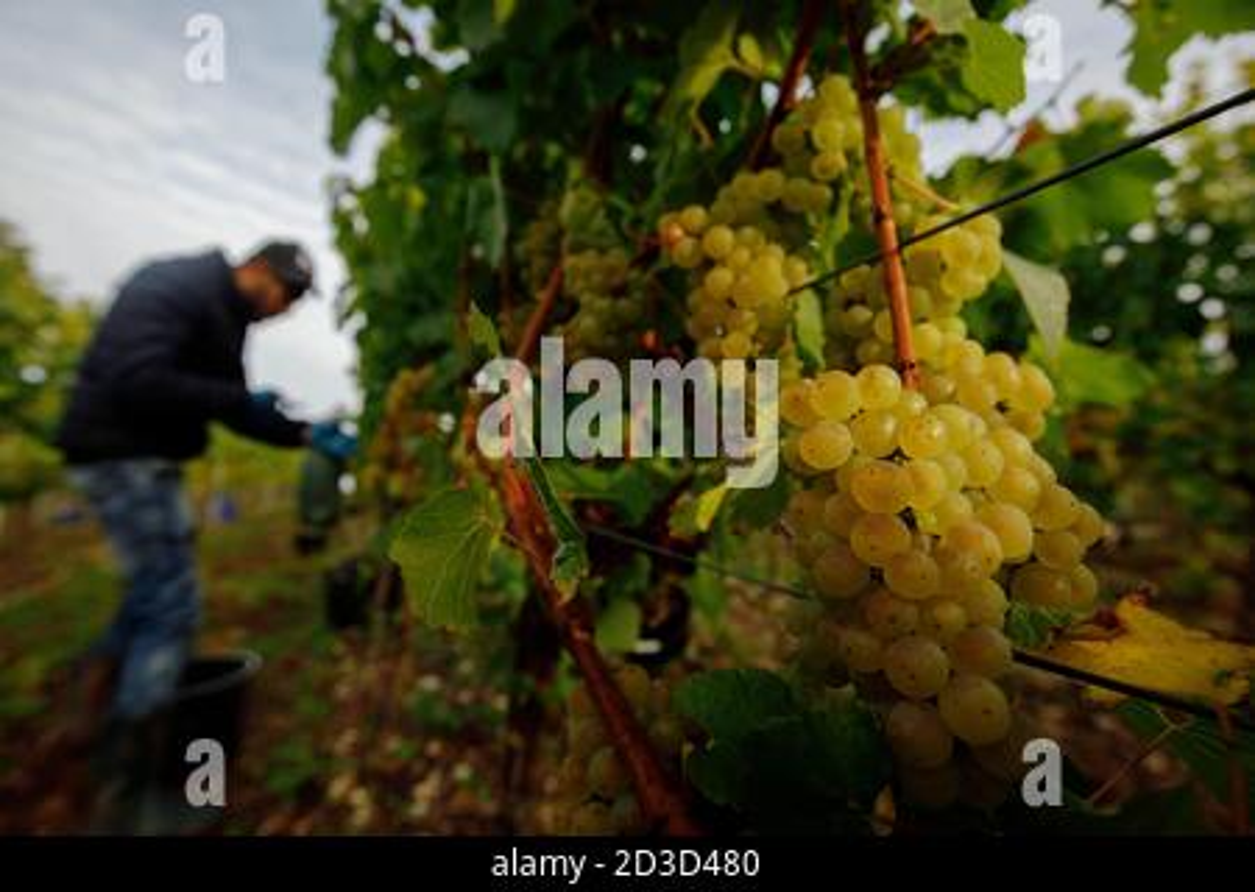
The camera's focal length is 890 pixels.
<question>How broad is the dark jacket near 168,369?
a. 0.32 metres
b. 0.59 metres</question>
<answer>b</answer>
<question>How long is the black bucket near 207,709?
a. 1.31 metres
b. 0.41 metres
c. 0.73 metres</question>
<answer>b</answer>
